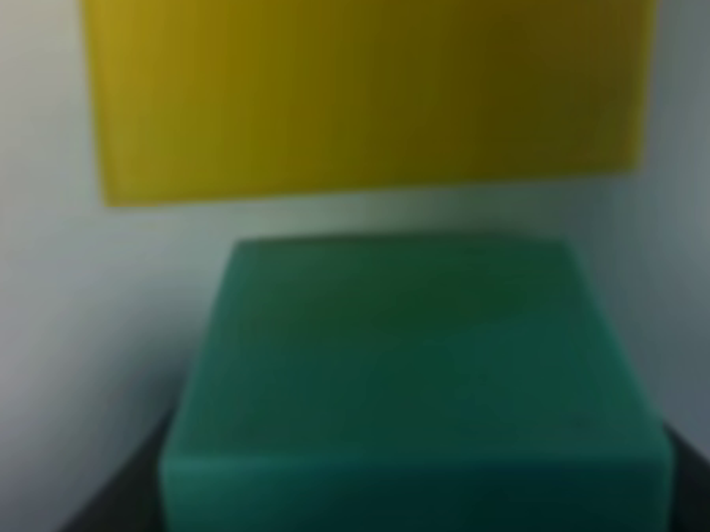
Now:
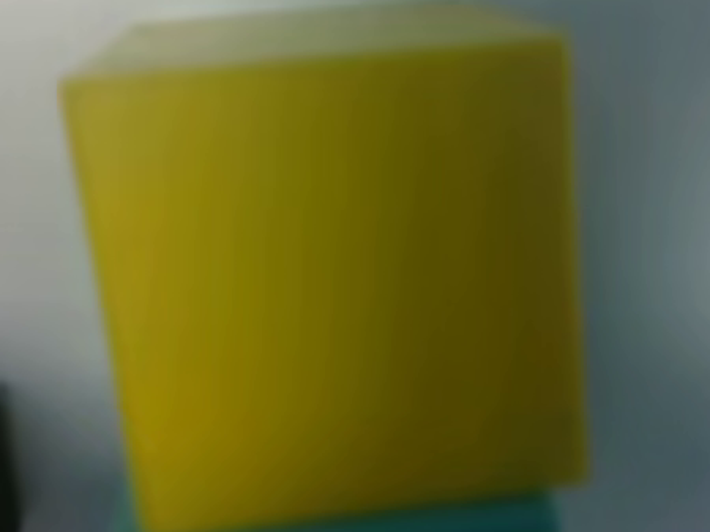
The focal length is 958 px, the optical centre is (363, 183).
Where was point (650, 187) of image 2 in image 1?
out of view
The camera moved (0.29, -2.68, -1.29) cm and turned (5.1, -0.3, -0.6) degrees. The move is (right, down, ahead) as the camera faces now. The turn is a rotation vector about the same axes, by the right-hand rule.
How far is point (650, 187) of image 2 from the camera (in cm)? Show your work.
Match in image 1: out of view, so can't triangulate
Depth by eye ~ 12.3 cm
